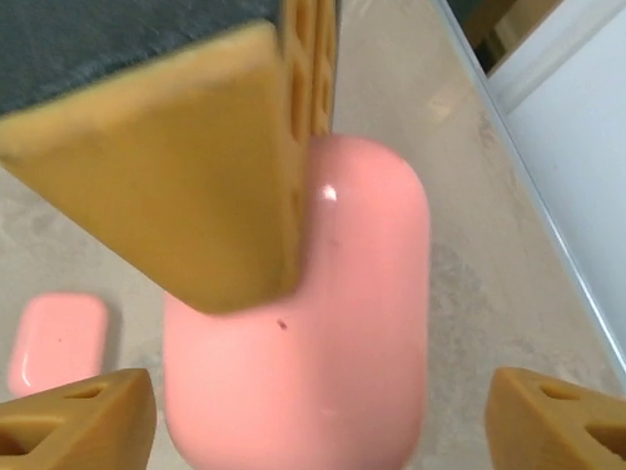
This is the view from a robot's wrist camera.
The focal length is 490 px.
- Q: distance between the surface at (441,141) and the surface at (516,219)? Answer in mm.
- ~110 millimetres
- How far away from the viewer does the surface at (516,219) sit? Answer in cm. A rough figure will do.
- ~49 centimetres
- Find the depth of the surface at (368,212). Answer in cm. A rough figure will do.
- ~7 centimetres
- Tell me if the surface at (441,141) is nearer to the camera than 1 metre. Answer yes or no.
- yes
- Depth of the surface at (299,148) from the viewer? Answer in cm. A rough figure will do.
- ~7 centimetres
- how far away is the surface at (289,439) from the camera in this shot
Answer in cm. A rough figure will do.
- ~8 centimetres
